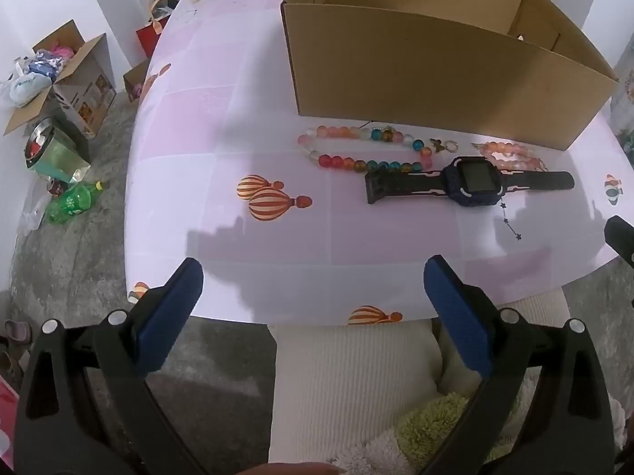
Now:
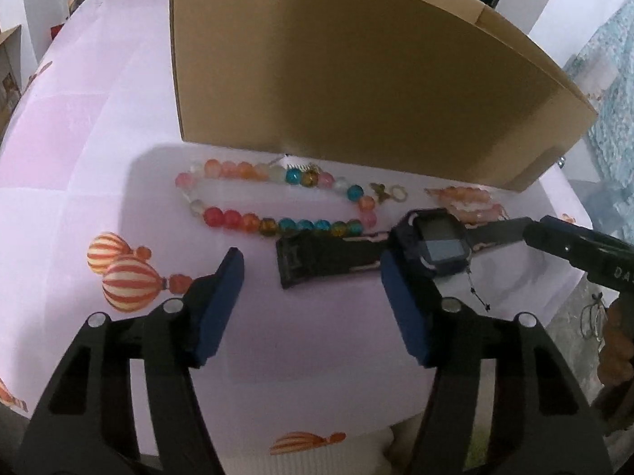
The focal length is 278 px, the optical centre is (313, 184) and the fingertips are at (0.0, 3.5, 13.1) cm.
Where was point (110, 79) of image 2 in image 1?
[231, 74]
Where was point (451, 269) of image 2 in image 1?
[485, 199]
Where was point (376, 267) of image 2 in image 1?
[430, 192]
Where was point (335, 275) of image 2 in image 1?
[402, 195]
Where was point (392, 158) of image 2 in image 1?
[448, 121]
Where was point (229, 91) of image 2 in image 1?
[329, 83]
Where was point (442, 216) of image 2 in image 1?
[481, 162]
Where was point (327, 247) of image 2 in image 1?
[397, 179]
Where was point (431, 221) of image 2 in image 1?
[471, 164]
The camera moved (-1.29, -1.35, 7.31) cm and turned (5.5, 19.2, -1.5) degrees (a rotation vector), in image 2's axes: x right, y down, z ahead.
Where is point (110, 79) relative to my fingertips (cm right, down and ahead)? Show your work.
Same point in image 1: (231, 74)
Lens distortion: too large to triangulate
Depth ≈ 15.1 cm
Right of the camera ≈ -14.8 cm
Down from the camera ≈ -7.7 cm
Offset = (right, down, depth) - fingertips = (-14.8, -7.7, 15.1) - (0.0, 3.5, 13.1) = (-14.8, -11.2, 2.0) cm
Would closing now pinch that exact spot? no
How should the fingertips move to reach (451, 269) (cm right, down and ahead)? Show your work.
Same point in image 1: (485, 199)
Lens distortion: too large to triangulate
Depth ≈ 13.1 cm
Right of the camera ≈ 7.4 cm
Down from the camera ≈ 4.6 cm
Offset = (right, down, depth) - fingertips = (7.4, 4.6, 13.1) - (0.0, 3.5, 13.1) = (7.4, 1.1, 0.0) cm
Would closing now pinch that exact spot? no
